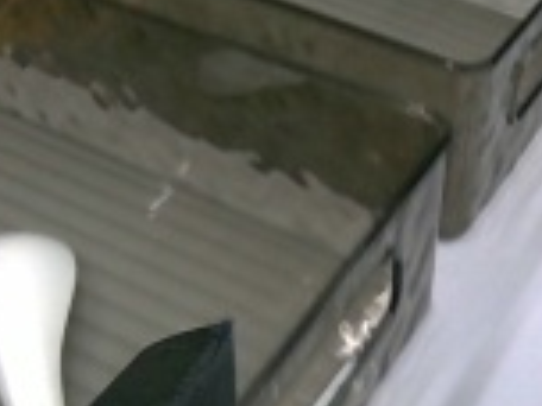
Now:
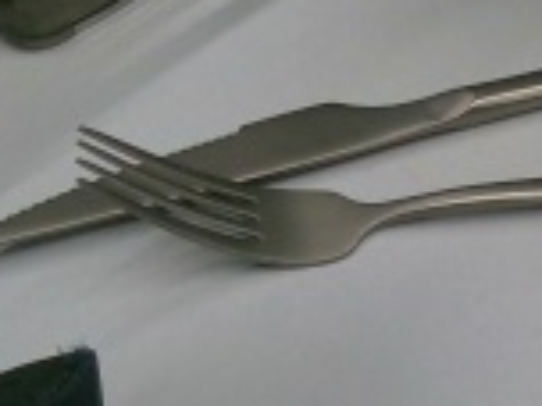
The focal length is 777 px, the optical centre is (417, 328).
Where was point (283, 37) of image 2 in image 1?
out of view
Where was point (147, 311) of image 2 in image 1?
out of view
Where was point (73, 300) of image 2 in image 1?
out of view
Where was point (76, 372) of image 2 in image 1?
on the gripper
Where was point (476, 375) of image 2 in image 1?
out of view
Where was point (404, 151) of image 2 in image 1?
out of view
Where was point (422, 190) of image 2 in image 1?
out of view
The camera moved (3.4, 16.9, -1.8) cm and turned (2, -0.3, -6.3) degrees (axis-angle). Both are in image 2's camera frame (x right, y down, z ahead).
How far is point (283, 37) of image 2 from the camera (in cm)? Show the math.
Same point in image 1: out of view, so can't triangulate
Depth ≈ 22.9 cm
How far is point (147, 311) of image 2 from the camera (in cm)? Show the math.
Same point in image 1: out of view, so can't triangulate
Depth ≈ 16.3 cm
